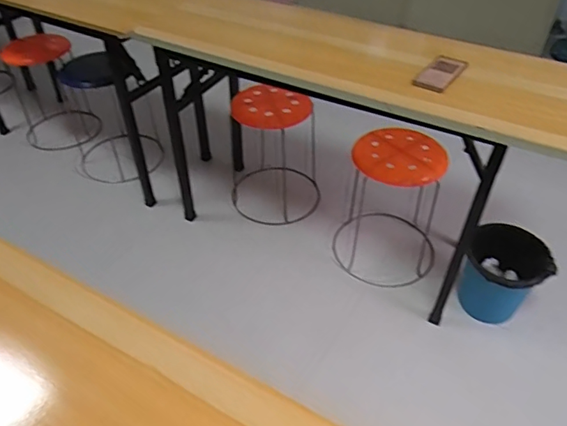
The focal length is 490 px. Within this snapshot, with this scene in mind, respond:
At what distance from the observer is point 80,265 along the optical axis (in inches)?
86.84

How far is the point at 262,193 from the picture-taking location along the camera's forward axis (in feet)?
6.848

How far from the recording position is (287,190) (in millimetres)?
2034

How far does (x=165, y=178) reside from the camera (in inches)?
84.40

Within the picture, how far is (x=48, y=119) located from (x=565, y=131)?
247.0 centimetres

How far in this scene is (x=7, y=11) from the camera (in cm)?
235.7

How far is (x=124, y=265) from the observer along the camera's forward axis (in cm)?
213.7

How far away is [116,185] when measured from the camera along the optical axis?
230.1cm

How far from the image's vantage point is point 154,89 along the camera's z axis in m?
1.782

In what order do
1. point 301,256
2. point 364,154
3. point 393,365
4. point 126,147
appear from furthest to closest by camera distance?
point 126,147 > point 301,256 > point 393,365 > point 364,154

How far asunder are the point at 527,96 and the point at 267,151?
4.011 ft

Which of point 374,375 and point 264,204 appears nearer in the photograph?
point 374,375

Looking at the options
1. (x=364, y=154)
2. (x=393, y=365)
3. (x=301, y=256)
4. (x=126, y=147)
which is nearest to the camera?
(x=364, y=154)

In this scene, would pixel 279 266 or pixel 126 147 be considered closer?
pixel 279 266

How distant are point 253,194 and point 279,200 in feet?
0.422

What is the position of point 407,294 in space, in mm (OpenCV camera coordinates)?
(437, 288, 1712)

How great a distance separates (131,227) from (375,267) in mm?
1097

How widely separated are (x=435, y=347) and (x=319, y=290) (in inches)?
17.84

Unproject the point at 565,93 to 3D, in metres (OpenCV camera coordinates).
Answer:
(0.674, -0.286, 1.165)

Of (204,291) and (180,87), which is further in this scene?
(204,291)

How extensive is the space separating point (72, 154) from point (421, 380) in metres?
2.070

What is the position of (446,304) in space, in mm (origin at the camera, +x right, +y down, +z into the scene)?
(554, 312, 1653)

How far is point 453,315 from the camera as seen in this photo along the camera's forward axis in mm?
1662
